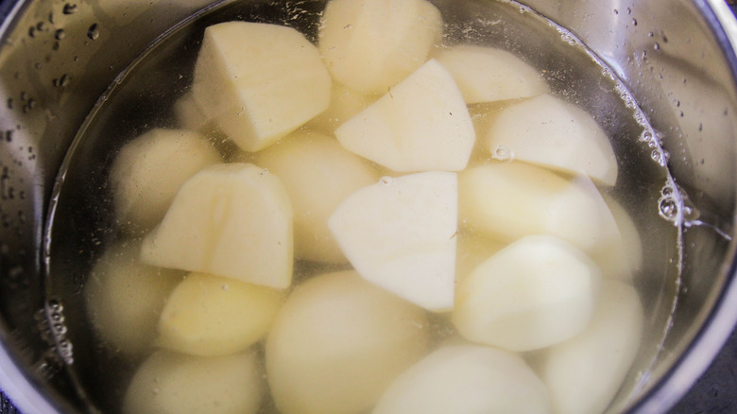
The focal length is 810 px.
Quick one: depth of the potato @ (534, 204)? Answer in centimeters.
29.3
